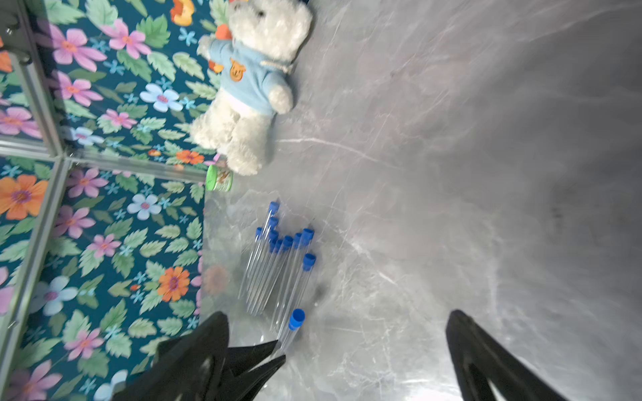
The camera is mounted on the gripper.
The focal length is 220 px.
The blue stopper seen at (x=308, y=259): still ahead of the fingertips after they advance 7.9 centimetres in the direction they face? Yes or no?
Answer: yes
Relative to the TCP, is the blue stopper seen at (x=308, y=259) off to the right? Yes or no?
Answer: no
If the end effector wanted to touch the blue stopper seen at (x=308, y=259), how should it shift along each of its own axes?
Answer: left by 3.1 centimetres, down by 11.4 centimetres, forward by 16.6 centimetres
